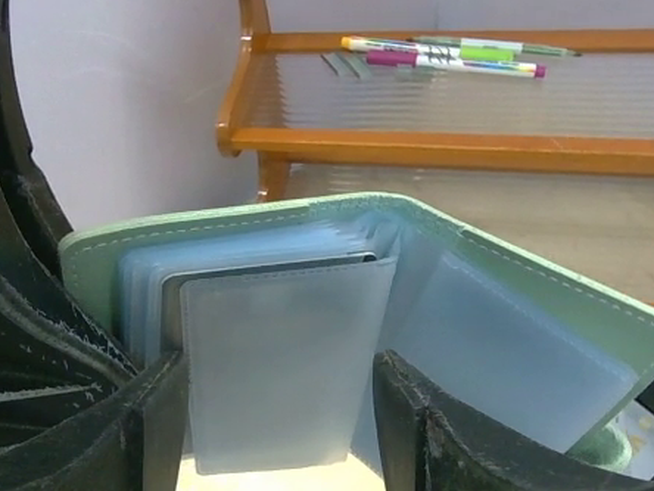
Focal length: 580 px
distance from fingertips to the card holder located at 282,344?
About 0.5 cm.
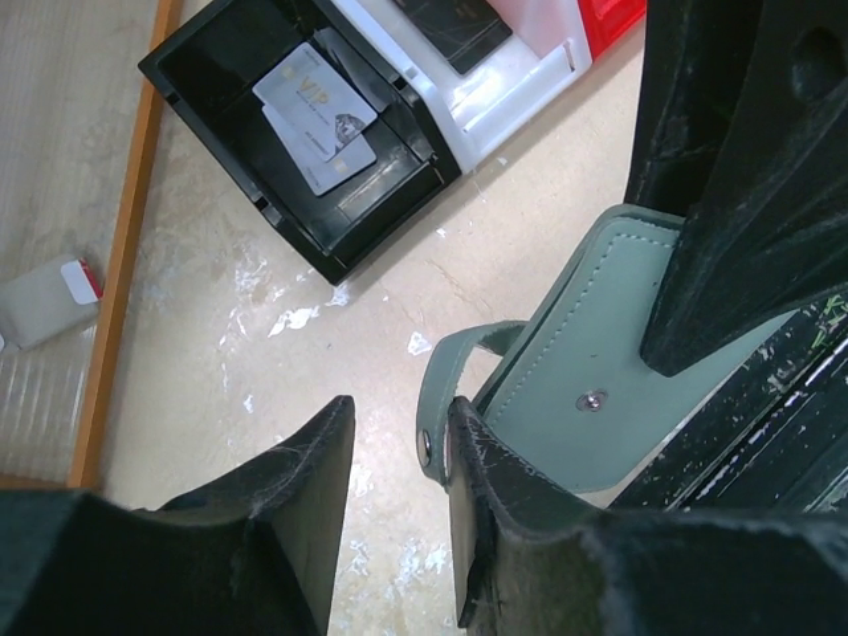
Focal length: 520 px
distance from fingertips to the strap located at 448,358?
About 2.0 cm.
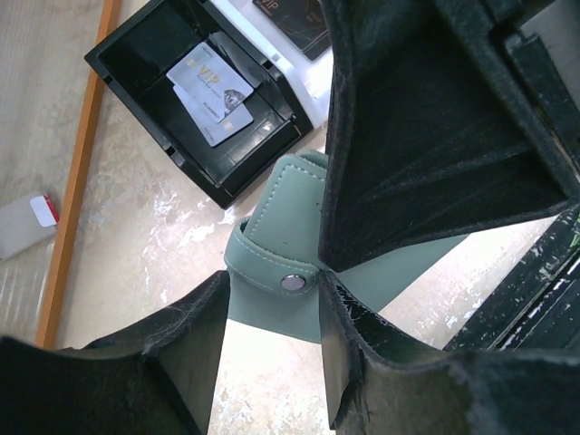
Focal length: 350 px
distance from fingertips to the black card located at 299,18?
About 34.4 cm.
